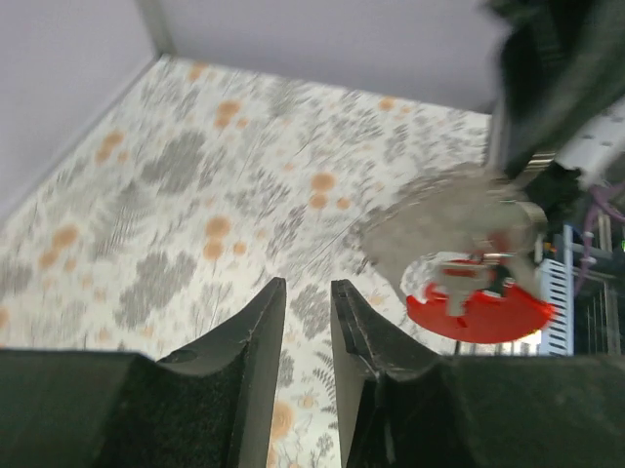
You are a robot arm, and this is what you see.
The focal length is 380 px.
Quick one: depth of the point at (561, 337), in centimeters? 47 centimeters
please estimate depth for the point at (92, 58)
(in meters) 0.71 meters
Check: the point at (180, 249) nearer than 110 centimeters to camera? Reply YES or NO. YES
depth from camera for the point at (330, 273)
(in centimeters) 53 centimeters
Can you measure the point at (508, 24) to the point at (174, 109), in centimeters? 69 centimeters
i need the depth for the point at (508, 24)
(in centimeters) 17 centimeters
